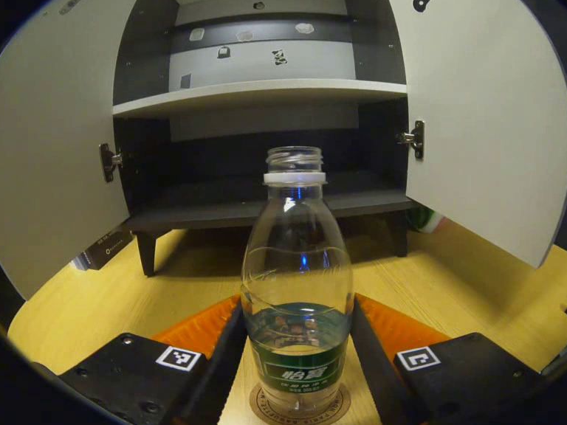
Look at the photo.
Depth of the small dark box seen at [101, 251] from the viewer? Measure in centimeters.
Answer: It's roughly 38.0 centimeters from the lens.
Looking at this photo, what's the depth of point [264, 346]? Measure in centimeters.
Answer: Approximately 11.0 centimeters.
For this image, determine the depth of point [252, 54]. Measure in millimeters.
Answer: 467 millimeters or so.
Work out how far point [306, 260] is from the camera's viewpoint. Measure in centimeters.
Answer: I'd say 10.4 centimeters.
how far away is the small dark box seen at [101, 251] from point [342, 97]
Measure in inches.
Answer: Roughly 22.9 inches in a straight line.
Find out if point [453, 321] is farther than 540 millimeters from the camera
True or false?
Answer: False
